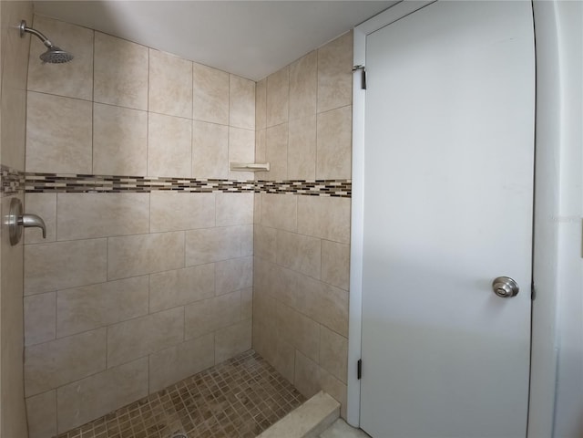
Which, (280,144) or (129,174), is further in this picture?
(280,144)

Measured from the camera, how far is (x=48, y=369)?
53.5 inches

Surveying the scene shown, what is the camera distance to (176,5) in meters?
1.23

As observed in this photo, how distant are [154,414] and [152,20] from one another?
212 cm

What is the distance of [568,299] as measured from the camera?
83cm

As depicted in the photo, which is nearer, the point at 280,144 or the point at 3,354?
the point at 3,354

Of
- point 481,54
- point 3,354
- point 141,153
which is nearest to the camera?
point 3,354

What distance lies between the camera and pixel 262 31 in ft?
4.67

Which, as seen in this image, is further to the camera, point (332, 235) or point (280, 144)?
point (280, 144)

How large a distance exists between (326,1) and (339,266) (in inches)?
49.8

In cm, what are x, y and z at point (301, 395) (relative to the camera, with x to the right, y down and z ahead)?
(6, 112, 170)

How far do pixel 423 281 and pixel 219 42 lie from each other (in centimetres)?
165

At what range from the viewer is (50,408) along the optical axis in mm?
1365

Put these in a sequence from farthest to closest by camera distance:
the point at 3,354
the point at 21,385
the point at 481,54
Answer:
1. the point at 21,385
2. the point at 481,54
3. the point at 3,354

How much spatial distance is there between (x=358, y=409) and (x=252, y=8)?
2.05m

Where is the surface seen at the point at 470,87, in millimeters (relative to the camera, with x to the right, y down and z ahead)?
(661, -486, 990)

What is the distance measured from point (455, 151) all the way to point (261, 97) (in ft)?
4.77

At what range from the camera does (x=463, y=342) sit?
40.8 inches

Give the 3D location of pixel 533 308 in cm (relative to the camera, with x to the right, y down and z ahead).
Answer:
(79, 29, 88)

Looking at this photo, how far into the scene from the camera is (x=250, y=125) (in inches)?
80.6

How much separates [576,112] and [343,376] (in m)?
1.46

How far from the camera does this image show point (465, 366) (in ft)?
3.39

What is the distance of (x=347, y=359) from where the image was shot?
143cm
